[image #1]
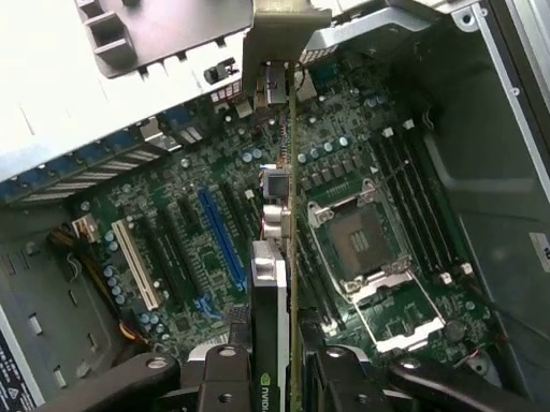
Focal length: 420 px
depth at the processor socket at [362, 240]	40 centimeters
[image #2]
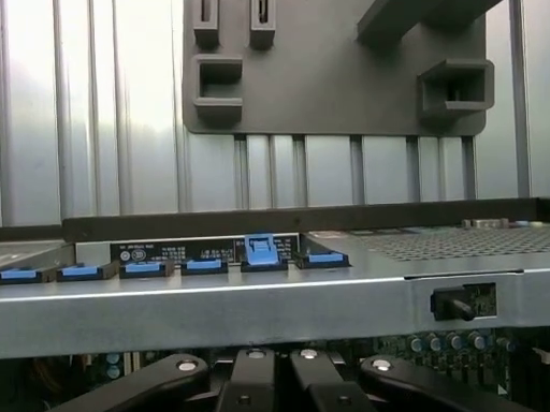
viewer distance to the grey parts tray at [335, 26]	29 centimeters
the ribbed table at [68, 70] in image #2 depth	27 centimeters
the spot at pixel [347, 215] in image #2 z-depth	28 centimeters
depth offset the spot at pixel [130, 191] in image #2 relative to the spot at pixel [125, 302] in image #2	16 centimeters
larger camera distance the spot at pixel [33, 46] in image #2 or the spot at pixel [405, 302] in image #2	The spot at pixel [33, 46] in image #2
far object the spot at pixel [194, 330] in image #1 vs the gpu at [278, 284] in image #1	The spot at pixel [194, 330] in image #1
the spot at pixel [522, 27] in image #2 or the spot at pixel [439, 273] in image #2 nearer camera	The spot at pixel [439, 273] in image #2
